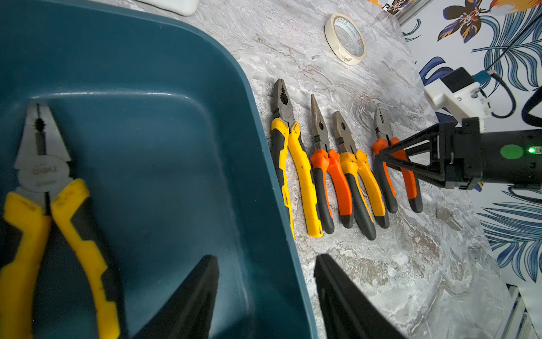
how far in front of the tool tip is the tape roll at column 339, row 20, along the approach
[A] 0.25m [B] 0.37m
Answer: B
which way to nudge the arm for the orange pliers at column 326, row 158, left or right
[A] right [B] left
Answer: A
In the direction the gripper is pointing, how far off is the orange pliers at column 326, row 158?
[A] 0.09m [B] 0.14m
Answer: B
The tape roll - right of the hand or not?
[A] No [B] Yes
Answer: B
